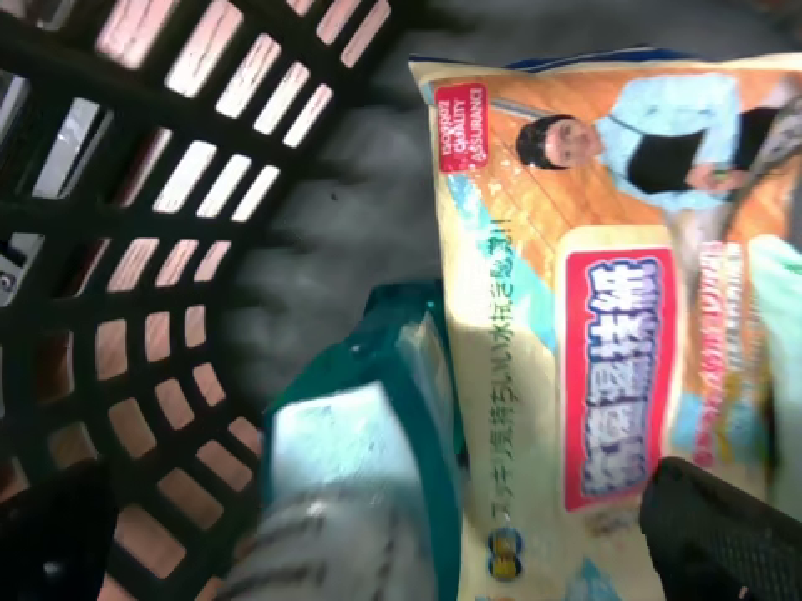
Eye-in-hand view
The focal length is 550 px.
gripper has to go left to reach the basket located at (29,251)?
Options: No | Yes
Yes
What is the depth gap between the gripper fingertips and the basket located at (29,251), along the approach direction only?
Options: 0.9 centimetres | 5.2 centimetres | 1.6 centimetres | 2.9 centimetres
5.2 centimetres
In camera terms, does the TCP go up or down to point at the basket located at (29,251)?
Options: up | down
up
